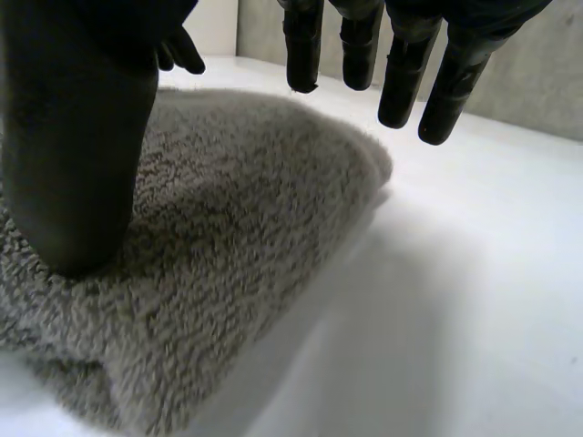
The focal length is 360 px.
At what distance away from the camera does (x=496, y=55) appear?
1.848 ft

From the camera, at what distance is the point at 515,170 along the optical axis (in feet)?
1.222

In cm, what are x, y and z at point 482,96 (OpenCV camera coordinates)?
(32.4, -20.0, 59.4)

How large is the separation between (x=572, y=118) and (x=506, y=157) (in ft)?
0.713

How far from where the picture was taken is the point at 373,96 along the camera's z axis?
63.1 cm

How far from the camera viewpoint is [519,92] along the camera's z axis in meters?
0.558

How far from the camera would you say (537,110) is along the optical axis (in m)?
0.551

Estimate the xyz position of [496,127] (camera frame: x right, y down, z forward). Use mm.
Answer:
(325, -138, 555)

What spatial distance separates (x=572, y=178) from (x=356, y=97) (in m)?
0.342

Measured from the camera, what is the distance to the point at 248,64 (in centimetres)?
80.0

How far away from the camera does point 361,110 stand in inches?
20.65

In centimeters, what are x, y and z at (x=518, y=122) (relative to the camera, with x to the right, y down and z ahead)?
(37.0, -15.0, 57.1)

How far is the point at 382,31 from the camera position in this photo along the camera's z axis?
66.9 cm

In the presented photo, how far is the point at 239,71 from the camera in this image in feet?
2.260
